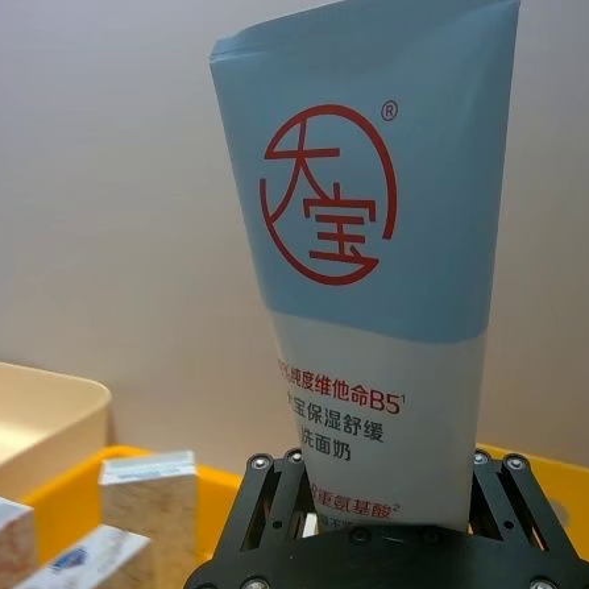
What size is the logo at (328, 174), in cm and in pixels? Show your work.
True span ≈ 3.5 cm
Edges: (328, 104), (328, 283)
Span in the image = 283 − 104 = 179 px
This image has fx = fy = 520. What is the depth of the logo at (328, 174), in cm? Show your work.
Depth = focal length × true span ÷ span in the image = 520 × 3.5 ÷ 179 = 10.2 cm
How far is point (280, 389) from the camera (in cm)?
47.3
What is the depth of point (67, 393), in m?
0.54
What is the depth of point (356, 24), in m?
0.09
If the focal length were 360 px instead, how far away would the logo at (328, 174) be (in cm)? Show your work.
Depth = focal length × true span ÷ span in the image = 360 × 3.5 ÷ 179 = 7.0 cm
